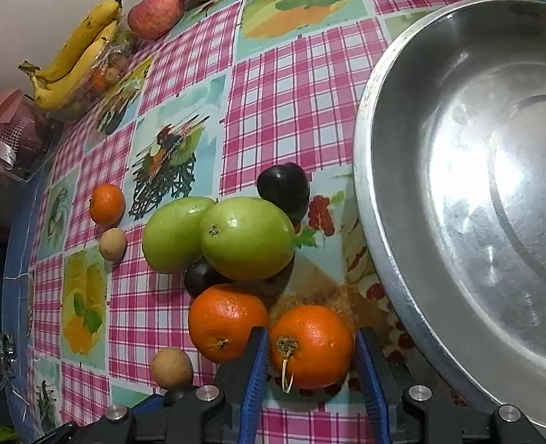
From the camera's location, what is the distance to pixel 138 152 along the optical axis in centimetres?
26.8

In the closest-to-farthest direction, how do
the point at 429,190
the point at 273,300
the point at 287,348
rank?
the point at 287,348 → the point at 429,190 → the point at 273,300

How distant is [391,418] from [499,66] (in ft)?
0.61

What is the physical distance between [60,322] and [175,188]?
8.96 inches

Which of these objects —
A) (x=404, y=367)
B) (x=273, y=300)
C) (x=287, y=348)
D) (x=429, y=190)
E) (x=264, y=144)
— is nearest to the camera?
(x=404, y=367)

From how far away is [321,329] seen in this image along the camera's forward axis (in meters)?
0.11

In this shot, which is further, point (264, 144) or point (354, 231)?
point (264, 144)

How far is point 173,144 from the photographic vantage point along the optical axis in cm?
24.0

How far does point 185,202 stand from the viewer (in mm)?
167

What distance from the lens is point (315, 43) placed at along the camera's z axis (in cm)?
19.9

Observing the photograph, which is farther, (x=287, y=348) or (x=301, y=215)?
(x=301, y=215)

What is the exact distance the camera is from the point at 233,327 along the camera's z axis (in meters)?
0.13

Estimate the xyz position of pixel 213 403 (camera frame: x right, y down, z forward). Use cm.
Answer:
(-1.7, 4.7, 7.0)

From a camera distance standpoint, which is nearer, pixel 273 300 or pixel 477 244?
pixel 477 244

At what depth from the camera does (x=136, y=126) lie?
0.939ft

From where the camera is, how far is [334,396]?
0.12 m

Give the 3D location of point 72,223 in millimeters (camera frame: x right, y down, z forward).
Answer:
(-242, -6, 312)

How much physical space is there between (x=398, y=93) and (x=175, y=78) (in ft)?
0.76

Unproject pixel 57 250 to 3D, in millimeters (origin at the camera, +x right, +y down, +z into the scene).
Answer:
(-276, 26, 318)

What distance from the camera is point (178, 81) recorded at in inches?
10.66

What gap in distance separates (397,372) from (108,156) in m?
0.34

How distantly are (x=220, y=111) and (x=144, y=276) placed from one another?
0.14m

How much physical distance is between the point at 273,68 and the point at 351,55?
0.193 feet
